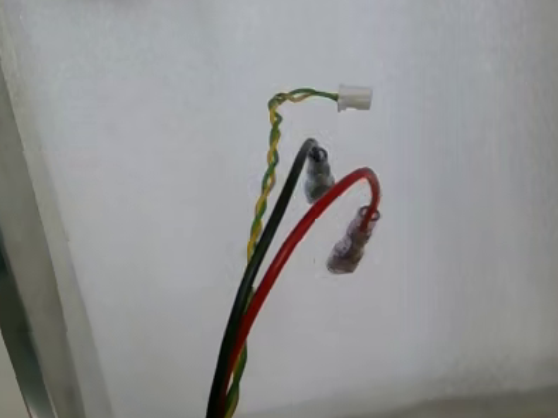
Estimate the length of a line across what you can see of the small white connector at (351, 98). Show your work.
True size ≈ 1.3 cm
Edge pixels: (338, 98), (372, 98)
Apparent size = 372 - 338 = 34 px
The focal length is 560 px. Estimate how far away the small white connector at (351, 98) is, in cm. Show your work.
Distance = focal length × true size / apparent size = 560 × 1.3 / 34 = 21.4 cm
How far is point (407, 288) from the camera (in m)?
0.227
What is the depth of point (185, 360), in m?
0.237
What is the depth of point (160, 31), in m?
0.213
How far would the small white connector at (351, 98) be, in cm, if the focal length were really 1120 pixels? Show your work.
Distance = focal length × true size / apparent size = 1120 × 1.3 / 34 = 42.8 cm
